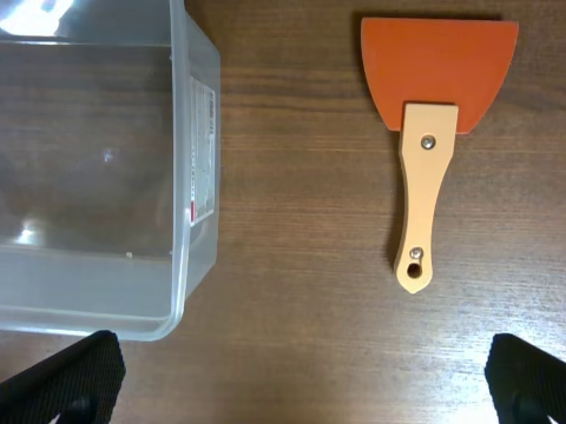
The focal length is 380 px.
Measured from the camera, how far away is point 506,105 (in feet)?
0.831

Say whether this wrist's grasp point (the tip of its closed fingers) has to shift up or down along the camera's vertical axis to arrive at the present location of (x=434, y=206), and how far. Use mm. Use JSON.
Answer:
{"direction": "up", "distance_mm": 38}

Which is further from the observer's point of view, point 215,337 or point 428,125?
point 215,337

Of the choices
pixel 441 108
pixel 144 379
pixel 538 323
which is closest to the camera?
pixel 441 108

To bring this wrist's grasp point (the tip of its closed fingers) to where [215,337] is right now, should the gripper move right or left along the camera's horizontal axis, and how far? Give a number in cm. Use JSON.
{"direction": "left", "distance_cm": 5.8}

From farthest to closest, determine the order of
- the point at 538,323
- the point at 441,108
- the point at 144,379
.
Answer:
the point at 144,379
the point at 538,323
the point at 441,108

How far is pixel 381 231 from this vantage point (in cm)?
27.8

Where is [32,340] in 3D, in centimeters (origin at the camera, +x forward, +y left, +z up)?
(33.4, 21.3, -11.0)

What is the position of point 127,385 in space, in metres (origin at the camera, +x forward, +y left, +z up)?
(0.328, 0.130, -0.147)

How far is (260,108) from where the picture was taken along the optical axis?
277mm

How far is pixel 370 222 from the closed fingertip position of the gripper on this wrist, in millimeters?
195

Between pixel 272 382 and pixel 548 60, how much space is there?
0.310 m

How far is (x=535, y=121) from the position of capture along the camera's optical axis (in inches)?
9.93

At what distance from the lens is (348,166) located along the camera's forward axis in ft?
0.900

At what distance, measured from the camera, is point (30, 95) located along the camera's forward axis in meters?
0.300

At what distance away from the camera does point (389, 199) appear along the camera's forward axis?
0.274 meters

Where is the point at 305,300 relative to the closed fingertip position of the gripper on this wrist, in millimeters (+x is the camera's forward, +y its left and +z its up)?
(200, -14, -34)

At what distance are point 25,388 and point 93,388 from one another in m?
0.020

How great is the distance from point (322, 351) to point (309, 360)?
1.3 centimetres

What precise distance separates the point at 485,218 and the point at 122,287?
282 mm

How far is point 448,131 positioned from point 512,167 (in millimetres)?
58

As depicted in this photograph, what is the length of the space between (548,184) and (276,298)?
213 millimetres

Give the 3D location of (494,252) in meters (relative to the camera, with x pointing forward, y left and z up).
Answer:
(0.269, -0.153, -0.029)

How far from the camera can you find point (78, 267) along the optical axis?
1.038 ft

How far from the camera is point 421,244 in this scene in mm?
261

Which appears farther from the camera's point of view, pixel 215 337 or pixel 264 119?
pixel 215 337

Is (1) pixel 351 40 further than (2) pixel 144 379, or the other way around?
(2) pixel 144 379
